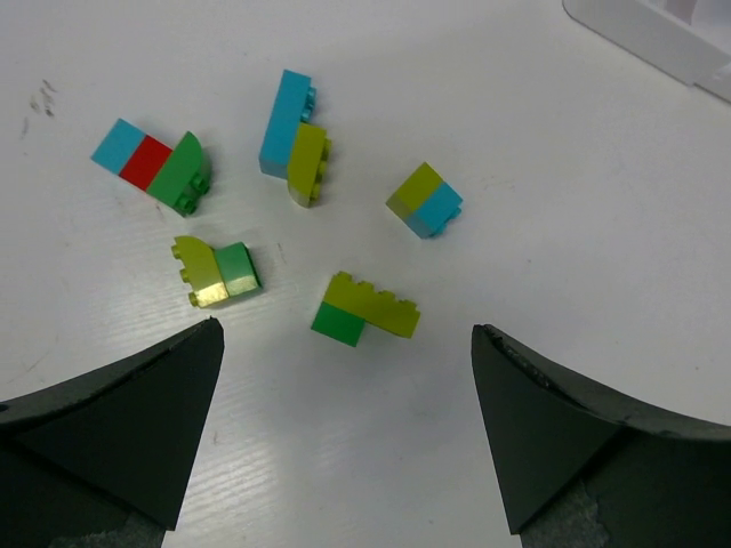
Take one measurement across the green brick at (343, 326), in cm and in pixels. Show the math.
True size ≈ 3.0 cm
Edges: (317, 315), (360, 333)
Apparent size = √((360 - 317)² + (333 - 315)²) = 47 px
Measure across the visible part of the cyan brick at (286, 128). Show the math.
True size ≈ 6.7 cm
Edges: (273, 174), (302, 76)
Apparent size = √((302 - 273)² + (174 - 76)²) = 102 px
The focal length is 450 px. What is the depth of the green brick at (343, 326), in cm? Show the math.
Depth = focal length × true size / apparent size = 450 × 3.0 / 47 = 28.7 cm
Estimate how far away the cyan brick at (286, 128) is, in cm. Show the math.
Depth = focal length × true size / apparent size = 450 × 6.7 / 102 = 29.6 cm
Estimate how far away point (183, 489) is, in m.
0.118
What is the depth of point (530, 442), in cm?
9.9
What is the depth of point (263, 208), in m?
0.315
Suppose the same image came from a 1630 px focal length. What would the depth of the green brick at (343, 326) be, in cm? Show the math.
Depth = focal length × true size / apparent size = 1630 × 3.0 / 47 = 104.0 cm
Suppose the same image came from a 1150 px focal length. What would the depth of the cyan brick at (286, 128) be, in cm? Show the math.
Depth = focal length × true size / apparent size = 1150 × 6.7 / 102 = 75.5 cm
